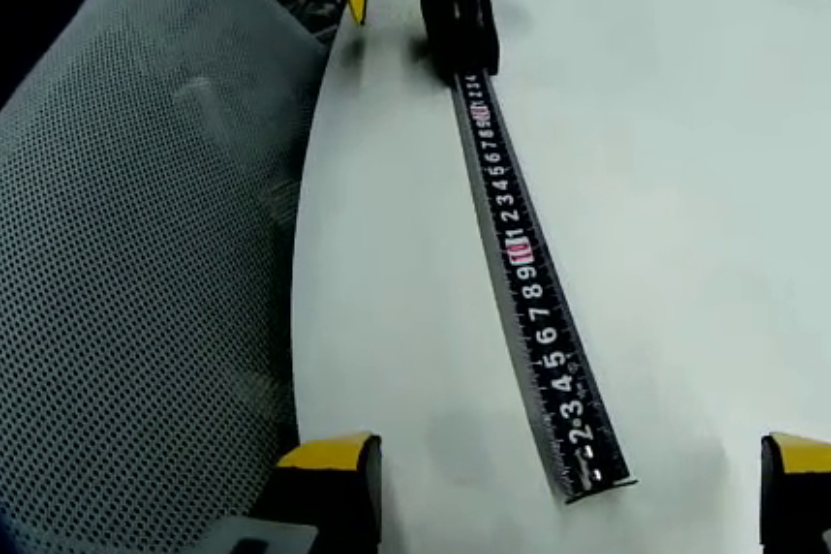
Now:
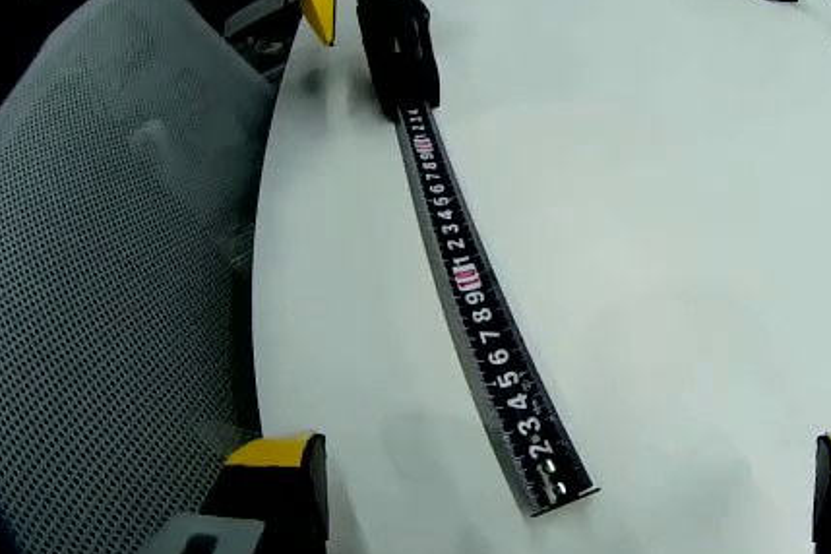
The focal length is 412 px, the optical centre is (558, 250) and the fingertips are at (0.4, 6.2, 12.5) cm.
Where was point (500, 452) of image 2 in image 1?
[539, 434]
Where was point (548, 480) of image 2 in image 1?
[585, 466]
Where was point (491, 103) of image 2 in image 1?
[550, 75]
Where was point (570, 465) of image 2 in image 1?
[609, 454]
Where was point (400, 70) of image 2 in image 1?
[458, 36]
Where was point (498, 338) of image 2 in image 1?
[548, 316]
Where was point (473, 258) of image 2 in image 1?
[527, 232]
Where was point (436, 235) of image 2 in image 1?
[490, 205]
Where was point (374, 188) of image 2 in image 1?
[426, 153]
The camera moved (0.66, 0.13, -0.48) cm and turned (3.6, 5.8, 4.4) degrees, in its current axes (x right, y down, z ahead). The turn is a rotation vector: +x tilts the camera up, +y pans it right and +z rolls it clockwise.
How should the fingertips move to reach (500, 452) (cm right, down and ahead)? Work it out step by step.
In image 1: (539, 434)
Lens distortion: too large to triangulate
Depth ≈ 14.9 cm
Right of the camera ≈ -2.3 cm
Down from the camera ≈ 8.0 cm
From the fingertips = (right, down, depth) − fingertips = (-2.3, 8.0, 14.9) − (0.4, 6.2, 12.5) = (-2.7, 1.8, 2.4) cm
Between the fingers? no
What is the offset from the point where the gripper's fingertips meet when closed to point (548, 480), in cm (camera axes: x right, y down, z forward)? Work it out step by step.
In image 1: (585, 466)
Lens distortion: too large to triangulate
Depth ≈ 12.9 cm
Right of the camera ≈ -0.3 cm
Down from the camera ≈ 8.1 cm
From the fingertips = (right, down, depth) − fingertips = (-0.3, 8.1, 12.9) − (0.4, 6.2, 12.5) = (-0.7, 1.9, 0.4) cm
Between the fingers? no
